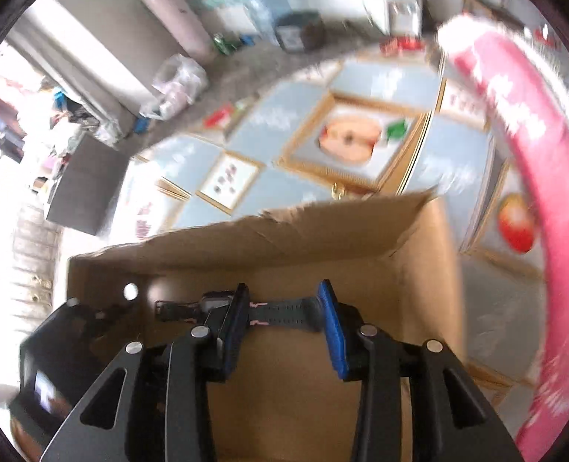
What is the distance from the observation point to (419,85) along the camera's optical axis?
0.21 meters

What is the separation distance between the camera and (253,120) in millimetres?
263

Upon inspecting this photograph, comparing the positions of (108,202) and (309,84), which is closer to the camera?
(309,84)

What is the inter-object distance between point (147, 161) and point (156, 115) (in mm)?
1124

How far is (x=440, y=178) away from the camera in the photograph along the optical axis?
17.8 cm

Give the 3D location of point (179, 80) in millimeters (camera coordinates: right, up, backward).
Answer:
(-607, 881, -1023)

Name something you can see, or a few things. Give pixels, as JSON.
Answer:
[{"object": "box", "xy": [425, 270]}]

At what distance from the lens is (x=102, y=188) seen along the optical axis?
1078 millimetres

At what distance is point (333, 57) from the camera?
95.3 cm

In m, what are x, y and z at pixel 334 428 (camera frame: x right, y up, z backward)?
(0.040, -0.156, -0.128)

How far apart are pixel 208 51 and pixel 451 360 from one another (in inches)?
70.98

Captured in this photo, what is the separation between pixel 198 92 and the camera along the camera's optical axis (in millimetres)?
1112

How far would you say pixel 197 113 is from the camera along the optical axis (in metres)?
1.09

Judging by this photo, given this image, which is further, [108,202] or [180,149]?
[108,202]

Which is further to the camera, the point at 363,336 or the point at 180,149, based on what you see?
the point at 180,149

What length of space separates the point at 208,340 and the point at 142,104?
172.7 cm

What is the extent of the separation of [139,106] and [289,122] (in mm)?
1589

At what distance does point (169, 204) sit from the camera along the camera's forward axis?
0.876ft
